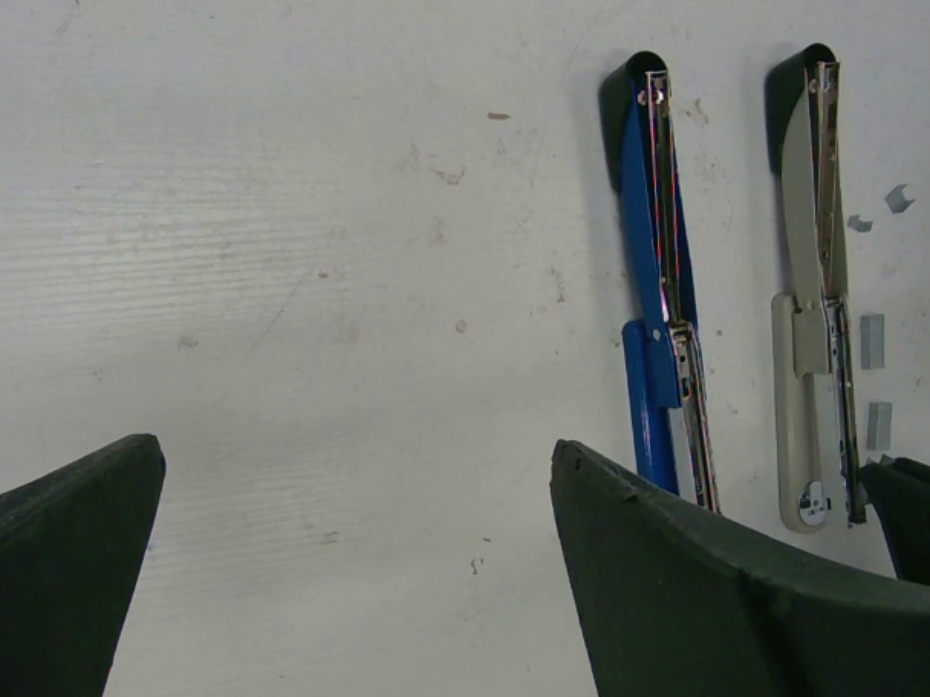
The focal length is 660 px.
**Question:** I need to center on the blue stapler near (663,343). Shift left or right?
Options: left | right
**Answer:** right

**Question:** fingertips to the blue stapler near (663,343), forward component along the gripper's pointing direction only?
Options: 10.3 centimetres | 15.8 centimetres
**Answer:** 15.8 centimetres

